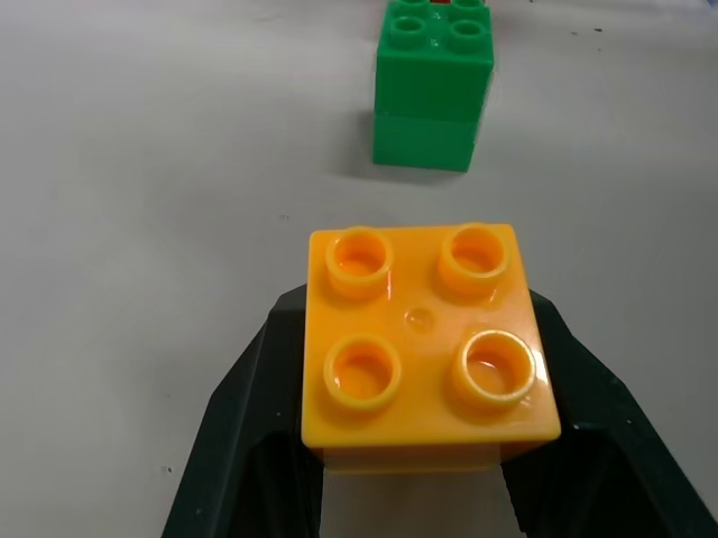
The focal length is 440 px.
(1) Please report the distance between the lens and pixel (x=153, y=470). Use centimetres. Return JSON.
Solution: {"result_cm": 9.5}
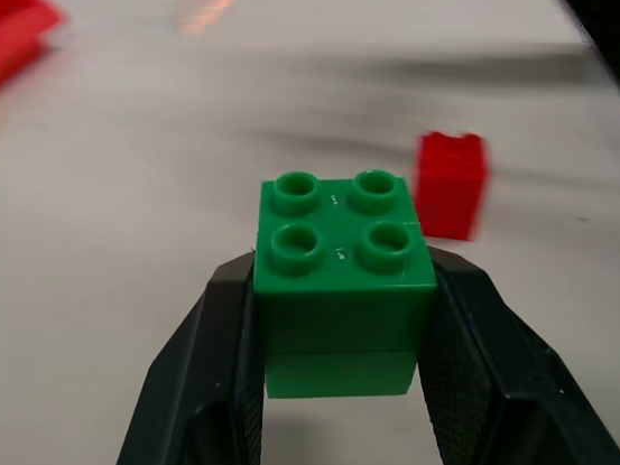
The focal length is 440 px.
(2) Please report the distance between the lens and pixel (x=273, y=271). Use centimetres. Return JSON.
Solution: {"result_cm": 7.6}
